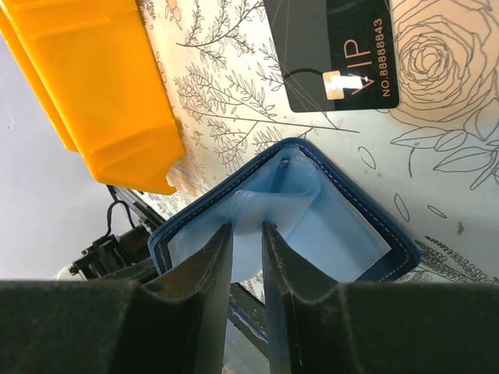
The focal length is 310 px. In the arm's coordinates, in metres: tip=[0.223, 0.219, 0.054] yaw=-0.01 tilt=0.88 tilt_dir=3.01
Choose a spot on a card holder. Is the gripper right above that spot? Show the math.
Card holder: pixel (290, 187)
Spot straight below the gripper: (254, 225)
Gap right in the picture: about -0.006 m, ignoring height (the point only appears right of the landing spot because of the viewpoint)
Gap up in the picture: about 0.003 m
Picture right, in the arm's axes = (cos(yaw), sin(yaw)) = (cos(-0.01), sin(-0.01)) = (1.000, -0.010)
Picture up, in the arm's axes = (-sin(yaw), cos(yaw)) = (0.010, 1.000)
Move = gap right * picture right + gap up * picture up = -0.006 * (1.000, -0.010) + 0.003 * (0.010, 1.000) = (-0.006, 0.003) m
Target = tip + move = (0.223, 0.219) + (-0.006, 0.003) = (0.217, 0.222) m
Length of the move = sqrt((-0.006)^2 + 0.003^2) = 0.007 m
Lined up (within 0.02 m)? 0.007 < 0.02, so yes
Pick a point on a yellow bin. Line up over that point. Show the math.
Yellow bin: pixel (82, 52)
Spot straight below the gripper: (254, 225)
Gap right in the picture: about -0.150 m
Gap up in the picture: about 0.046 m
Picture right, in the arm's axes = (cos(yaw), sin(yaw)) = (cos(-0.01), sin(-0.01)) = (1.000, -0.010)
Picture up, in the arm's axes = (-sin(yaw), cos(yaw)) = (0.010, 1.000)
Move = gap right * picture right + gap up * picture up = -0.150 * (1.000, -0.010) + 0.046 * (0.010, 1.000) = (-0.150, 0.048) m
Target = tip + move = (0.223, 0.219) + (-0.150, 0.048) = (0.073, 0.267) m
Length of the move = sqrt((-0.150)^2 + 0.048^2) = 0.157 m
Already lined up (within 0.02 m)? 0.157 >= 0.02, so no
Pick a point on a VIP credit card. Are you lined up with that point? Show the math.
VIP credit card: pixel (335, 48)
Spot straight below the gripper: (254, 225)
Gap right in the picture: about 0.003 m
Gap up in the picture: about 0.078 m
Picture right, in the arm's axes = (cos(yaw), sin(yaw)) = (cos(-0.01), sin(-0.01)) = (1.000, -0.010)
Picture up, in the arm's axes = (-sin(yaw), cos(yaw)) = (0.010, 1.000)
Move = gap right * picture right + gap up * picture up = 0.003 * (1.000, -0.010) + 0.078 * (0.010, 1.000) = (0.004, 0.078) m
Target = tip + move = (0.223, 0.219) + (0.004, 0.078) = (0.227, 0.297) m
Length of the move = sqrt(0.004^2 + 0.078^2) = 0.078 m
Lined up (within 0.02 m)? 0.078 >= 0.02, so no
